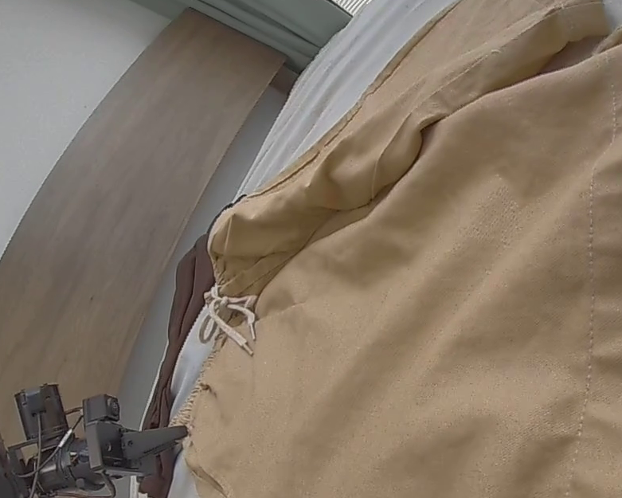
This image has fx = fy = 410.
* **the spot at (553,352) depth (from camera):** 10 cm
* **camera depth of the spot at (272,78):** 145 cm
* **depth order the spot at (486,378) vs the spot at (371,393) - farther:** the spot at (371,393)
